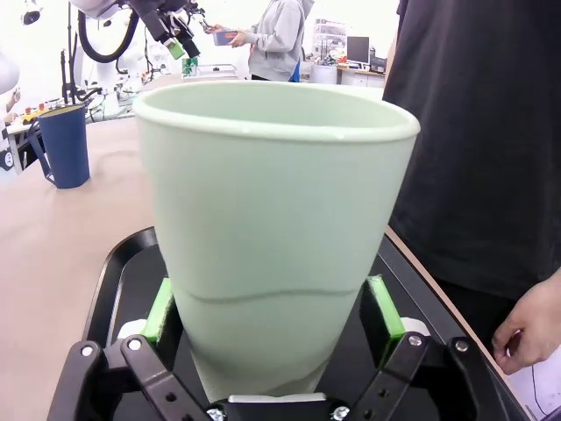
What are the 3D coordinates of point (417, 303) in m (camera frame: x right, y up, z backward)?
(0.113, -0.070, -0.239)

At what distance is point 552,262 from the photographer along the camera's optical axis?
24.2cm

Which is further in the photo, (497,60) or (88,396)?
(497,60)

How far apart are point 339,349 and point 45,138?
1.512ft

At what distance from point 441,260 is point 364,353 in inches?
6.30

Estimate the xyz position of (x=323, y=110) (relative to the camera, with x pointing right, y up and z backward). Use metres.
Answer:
(0.017, 0.043, -0.119)

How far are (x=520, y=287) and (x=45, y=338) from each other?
444mm

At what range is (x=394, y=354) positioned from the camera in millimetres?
86

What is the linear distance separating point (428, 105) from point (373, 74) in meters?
3.747

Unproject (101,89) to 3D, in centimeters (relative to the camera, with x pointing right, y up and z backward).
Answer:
(-102.6, 73.6, -149.5)

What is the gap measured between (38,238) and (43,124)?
0.556ft

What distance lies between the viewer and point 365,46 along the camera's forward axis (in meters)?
3.395

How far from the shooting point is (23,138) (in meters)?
1.544

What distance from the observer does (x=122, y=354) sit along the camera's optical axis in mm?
86

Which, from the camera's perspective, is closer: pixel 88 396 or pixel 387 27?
pixel 88 396

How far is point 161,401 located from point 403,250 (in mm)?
274

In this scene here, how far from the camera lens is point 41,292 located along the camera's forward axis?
0.755ft

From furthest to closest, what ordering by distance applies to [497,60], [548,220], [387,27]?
[387,27] > [548,220] > [497,60]

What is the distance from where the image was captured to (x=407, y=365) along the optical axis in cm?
8.1

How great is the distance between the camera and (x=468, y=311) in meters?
0.296

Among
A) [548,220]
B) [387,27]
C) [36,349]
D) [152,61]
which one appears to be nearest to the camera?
[36,349]

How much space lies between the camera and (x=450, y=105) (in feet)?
0.843

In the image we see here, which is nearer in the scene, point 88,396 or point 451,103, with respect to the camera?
point 88,396
